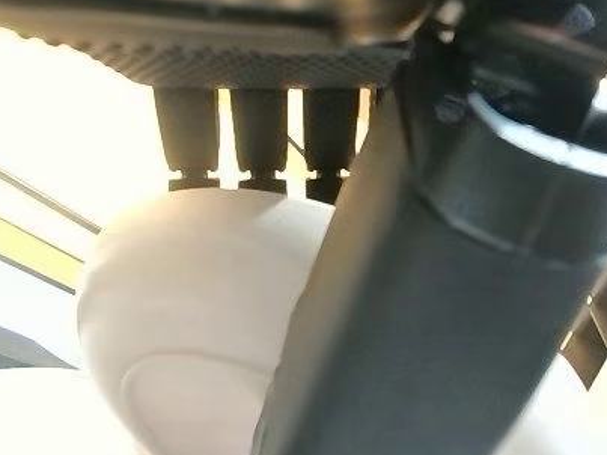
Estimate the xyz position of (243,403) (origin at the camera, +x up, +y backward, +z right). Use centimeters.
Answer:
(-5.3, -14.0, -1.8)

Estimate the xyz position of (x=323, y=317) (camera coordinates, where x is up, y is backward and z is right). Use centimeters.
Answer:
(-1.3, -6.5, 0.3)

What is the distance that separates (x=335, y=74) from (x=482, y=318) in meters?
0.045

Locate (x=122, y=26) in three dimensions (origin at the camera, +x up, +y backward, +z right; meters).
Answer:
(0.024, -0.056, -0.022)

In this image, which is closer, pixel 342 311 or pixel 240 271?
pixel 342 311

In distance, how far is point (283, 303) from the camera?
0.346ft

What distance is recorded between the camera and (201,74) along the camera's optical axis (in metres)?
0.075

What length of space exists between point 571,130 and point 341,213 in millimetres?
30

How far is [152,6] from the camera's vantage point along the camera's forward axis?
5.2 centimetres

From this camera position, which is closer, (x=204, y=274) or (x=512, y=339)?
(x=512, y=339)

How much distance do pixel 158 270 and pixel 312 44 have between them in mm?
82

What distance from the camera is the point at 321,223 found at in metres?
0.100

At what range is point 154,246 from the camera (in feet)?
0.400

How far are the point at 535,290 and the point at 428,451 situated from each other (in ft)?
0.096

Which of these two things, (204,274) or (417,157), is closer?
(417,157)

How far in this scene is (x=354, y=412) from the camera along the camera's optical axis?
64mm

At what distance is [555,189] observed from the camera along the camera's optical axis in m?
0.046

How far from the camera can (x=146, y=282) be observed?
127 mm

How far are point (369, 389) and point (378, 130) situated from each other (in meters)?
0.034

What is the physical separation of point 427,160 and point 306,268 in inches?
2.13

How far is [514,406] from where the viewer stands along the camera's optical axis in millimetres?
60
